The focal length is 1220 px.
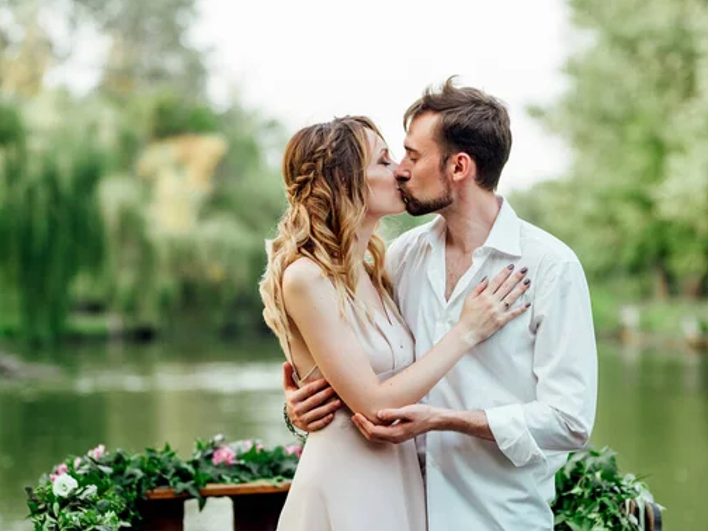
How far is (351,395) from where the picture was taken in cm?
346

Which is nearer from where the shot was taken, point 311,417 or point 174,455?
point 311,417

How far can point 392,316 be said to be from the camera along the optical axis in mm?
3798

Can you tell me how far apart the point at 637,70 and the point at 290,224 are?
32.2 m

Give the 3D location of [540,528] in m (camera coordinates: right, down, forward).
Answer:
(0.54, 0.77, 3.55)

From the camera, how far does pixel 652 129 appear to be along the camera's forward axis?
35.2m

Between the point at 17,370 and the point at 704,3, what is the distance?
2030cm

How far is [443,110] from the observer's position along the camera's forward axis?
11.9 feet

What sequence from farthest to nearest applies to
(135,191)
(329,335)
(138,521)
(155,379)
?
1. (135,191)
2. (155,379)
3. (138,521)
4. (329,335)

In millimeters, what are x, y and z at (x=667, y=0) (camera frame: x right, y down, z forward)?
(8535, -7198, 33192)

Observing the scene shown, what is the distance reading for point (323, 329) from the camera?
347 centimetres

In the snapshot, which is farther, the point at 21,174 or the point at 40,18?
the point at 40,18

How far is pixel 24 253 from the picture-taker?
2432 centimetres

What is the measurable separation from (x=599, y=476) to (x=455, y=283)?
3.58 feet

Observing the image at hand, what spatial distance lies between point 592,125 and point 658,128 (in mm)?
3628

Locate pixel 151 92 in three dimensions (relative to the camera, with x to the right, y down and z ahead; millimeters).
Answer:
(-7259, -6204, 43711)

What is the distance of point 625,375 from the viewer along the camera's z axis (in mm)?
23051

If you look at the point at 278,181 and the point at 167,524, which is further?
the point at 278,181

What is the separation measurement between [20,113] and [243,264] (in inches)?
440

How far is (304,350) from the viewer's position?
366cm

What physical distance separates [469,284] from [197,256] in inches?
1202

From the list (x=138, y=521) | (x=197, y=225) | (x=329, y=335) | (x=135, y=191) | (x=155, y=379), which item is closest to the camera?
(x=329, y=335)

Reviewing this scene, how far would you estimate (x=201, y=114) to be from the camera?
43.4 meters
